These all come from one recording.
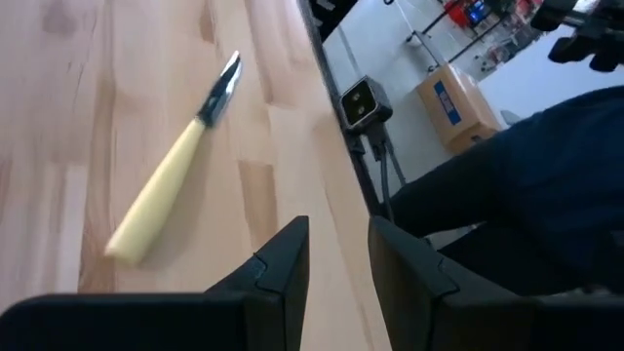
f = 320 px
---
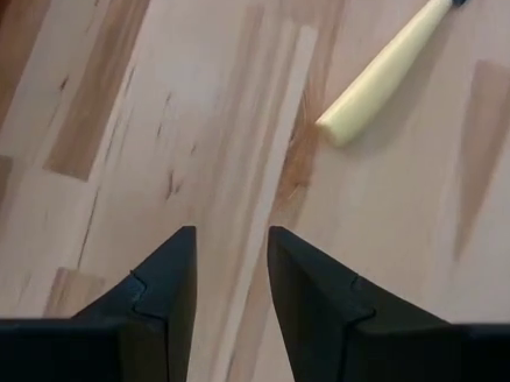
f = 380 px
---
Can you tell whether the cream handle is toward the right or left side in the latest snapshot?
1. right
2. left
1. right
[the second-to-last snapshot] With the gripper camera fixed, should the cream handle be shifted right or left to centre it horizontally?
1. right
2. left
1. right
